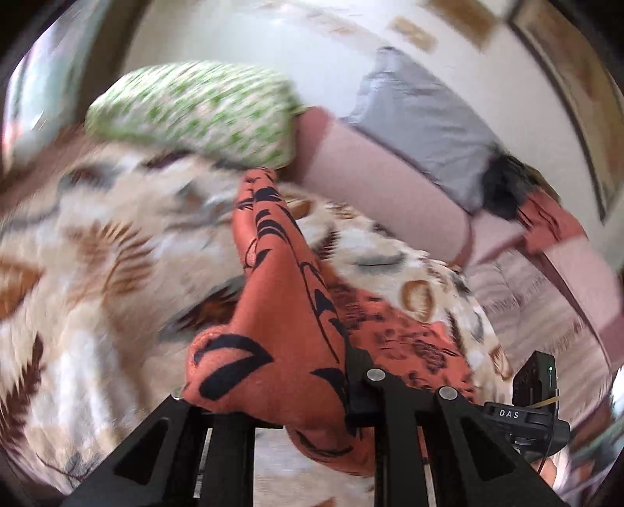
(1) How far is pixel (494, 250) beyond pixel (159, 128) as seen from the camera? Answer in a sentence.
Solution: How much farther pixel (494, 250) is than pixel (159, 128) from the camera: 414 millimeters.
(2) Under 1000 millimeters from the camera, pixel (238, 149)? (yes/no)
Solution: Yes.
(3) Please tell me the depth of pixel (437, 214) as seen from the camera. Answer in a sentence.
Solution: As far as I can tell, pixel (437, 214) is 730 millimeters from the camera.
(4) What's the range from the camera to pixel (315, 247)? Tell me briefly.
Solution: In camera coordinates, pixel (315, 247) has a depth of 443 millimeters.
